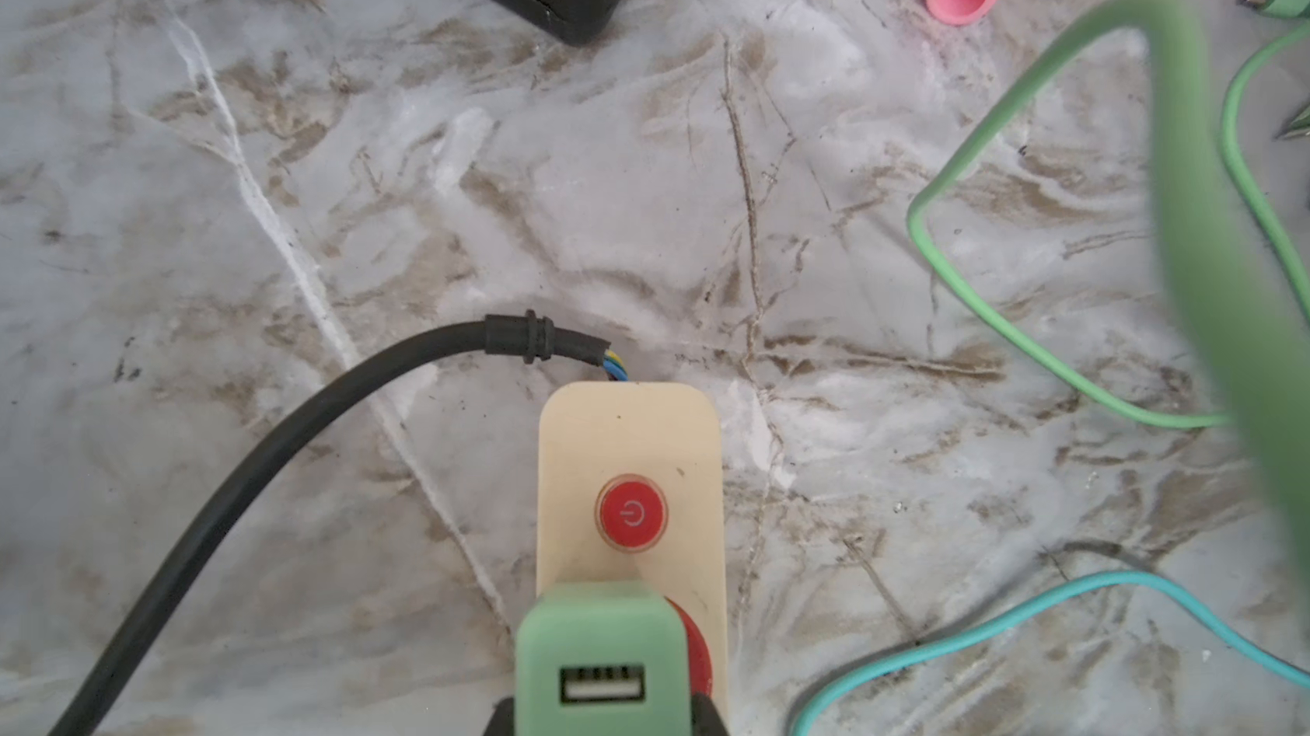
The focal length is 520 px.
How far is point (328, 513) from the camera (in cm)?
14.1
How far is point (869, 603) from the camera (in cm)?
14.4
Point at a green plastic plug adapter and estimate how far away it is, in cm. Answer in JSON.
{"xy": [602, 715], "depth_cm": 8.2}
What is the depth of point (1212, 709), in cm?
14.4
